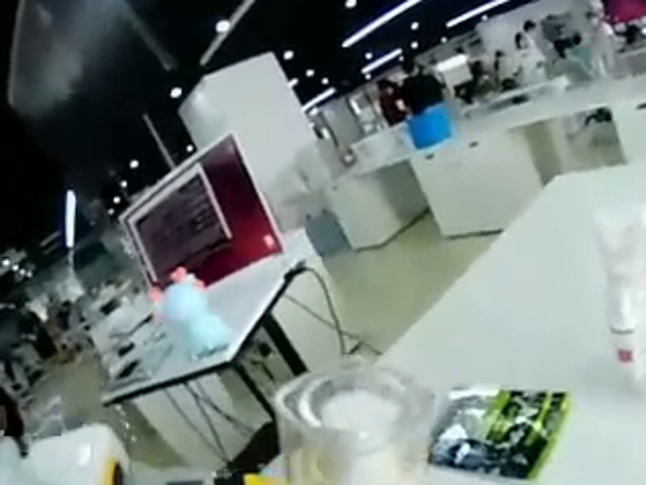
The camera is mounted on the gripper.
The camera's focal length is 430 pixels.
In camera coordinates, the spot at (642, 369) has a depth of 31 centimeters.
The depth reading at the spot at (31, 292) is 441 centimeters.
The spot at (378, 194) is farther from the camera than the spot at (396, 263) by 62 centimeters.
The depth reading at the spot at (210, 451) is 175 centimeters.
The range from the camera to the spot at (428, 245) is 342 centimeters.
